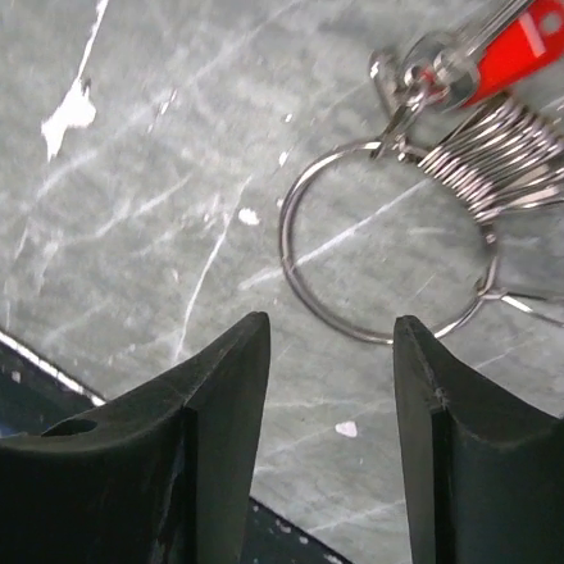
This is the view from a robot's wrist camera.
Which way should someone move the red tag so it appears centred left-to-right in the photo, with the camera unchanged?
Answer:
left
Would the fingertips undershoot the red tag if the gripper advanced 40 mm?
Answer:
yes
